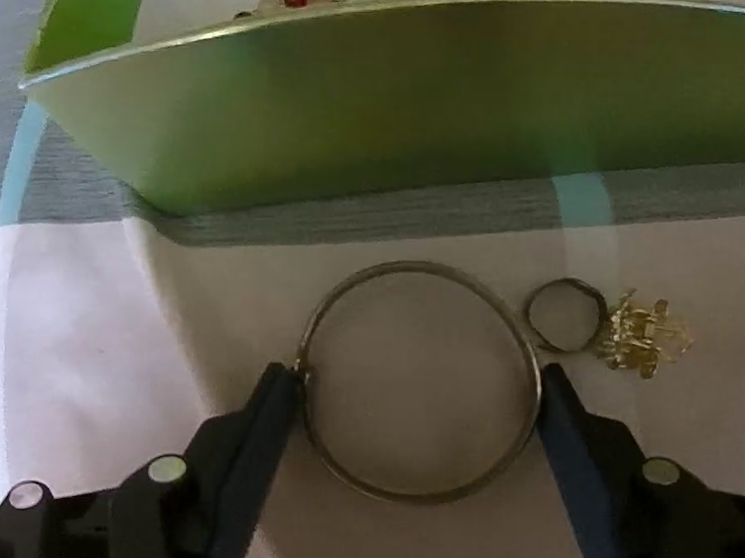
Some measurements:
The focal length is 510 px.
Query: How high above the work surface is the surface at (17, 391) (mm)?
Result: 0
